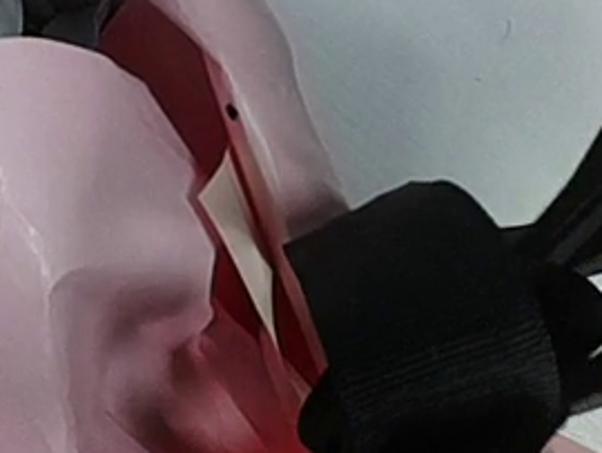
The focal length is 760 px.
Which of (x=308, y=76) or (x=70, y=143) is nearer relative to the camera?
(x=70, y=143)

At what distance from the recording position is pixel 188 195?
0.407ft

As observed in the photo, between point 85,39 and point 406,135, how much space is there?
0.126 metres

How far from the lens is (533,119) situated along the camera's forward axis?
0.298 m

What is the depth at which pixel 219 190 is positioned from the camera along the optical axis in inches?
5.18

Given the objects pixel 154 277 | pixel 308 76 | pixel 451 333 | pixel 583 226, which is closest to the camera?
pixel 451 333

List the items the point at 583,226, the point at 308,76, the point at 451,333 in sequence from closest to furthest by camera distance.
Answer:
the point at 451,333 < the point at 583,226 < the point at 308,76

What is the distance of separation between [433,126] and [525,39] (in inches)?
2.89

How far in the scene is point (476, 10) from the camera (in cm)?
30.2

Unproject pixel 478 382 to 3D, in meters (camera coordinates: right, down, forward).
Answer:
(0.020, 0.019, 0.086)

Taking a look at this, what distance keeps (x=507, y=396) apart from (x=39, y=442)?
61 mm

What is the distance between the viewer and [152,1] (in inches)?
5.49

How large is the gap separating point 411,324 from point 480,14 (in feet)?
0.801

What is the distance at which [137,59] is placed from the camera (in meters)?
0.158

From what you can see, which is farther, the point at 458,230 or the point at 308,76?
the point at 308,76

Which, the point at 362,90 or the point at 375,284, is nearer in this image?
the point at 375,284

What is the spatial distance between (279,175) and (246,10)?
3.3cm

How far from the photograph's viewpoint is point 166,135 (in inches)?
5.07

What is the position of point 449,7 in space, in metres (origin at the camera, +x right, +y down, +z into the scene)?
(0.060, -0.088, 0.296)

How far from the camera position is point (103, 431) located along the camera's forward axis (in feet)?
0.351

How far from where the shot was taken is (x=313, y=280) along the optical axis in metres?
0.098

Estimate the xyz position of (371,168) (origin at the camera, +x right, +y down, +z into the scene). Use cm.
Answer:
(2.4, -2.0, 25.8)
